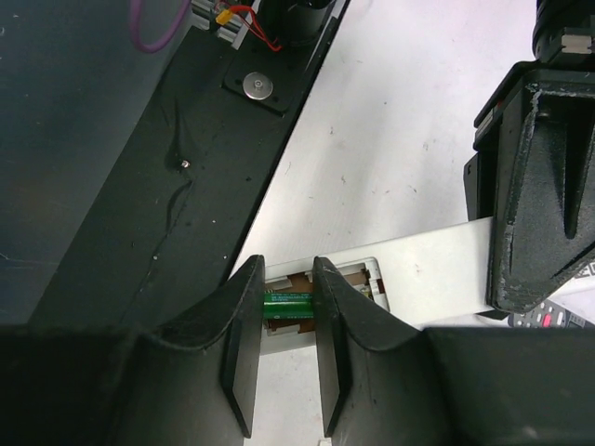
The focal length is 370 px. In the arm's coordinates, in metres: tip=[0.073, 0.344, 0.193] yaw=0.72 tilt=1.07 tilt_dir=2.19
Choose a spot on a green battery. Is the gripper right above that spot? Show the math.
Green battery: pixel (282, 306)
Spot straight below the gripper: (288, 267)
Gap right in the image ~ -0.003 m
Gap up in the image ~ -0.016 m
Image right, in the arm's axes = (cos(yaw), sin(yaw)) = (cos(0.72), sin(0.72)) = (0.752, 0.659)
Image up, in the arm's axes = (-sin(yaw), cos(yaw)) = (-0.659, 0.752)
Move = gap right * image right + gap up * image up = -0.003 * (0.752, 0.659) + (-0.016) * (-0.659, 0.752) = (0.008, -0.014) m
Goal = tip + move = (0.073, 0.344) + (0.008, -0.014) = (0.081, 0.330) m
Length of the move = sqrt(0.008**2 + (-0.014)**2) = 0.016 m
Lined up (within 0.02 m)? 0.016 < 0.02, so yes
